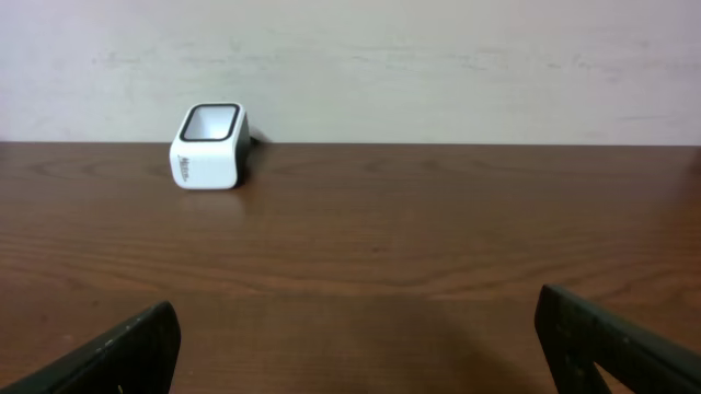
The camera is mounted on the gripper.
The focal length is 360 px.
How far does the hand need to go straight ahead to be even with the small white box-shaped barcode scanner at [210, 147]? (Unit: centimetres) 37.4
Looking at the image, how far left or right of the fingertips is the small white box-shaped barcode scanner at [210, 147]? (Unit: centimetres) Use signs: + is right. -18.1
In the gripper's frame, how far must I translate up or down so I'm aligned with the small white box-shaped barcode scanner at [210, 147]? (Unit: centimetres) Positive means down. 6.3
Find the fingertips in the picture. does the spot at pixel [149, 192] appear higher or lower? higher
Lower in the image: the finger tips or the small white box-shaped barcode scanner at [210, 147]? the finger tips
